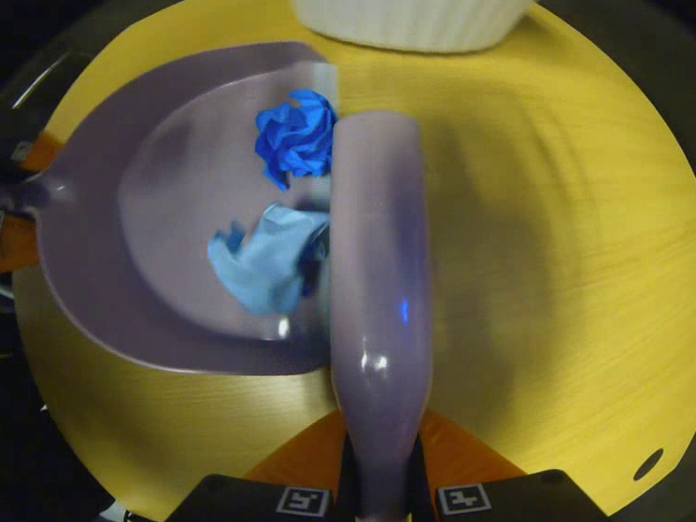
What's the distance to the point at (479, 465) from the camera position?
69 mm
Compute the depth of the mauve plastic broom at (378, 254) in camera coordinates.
92 mm
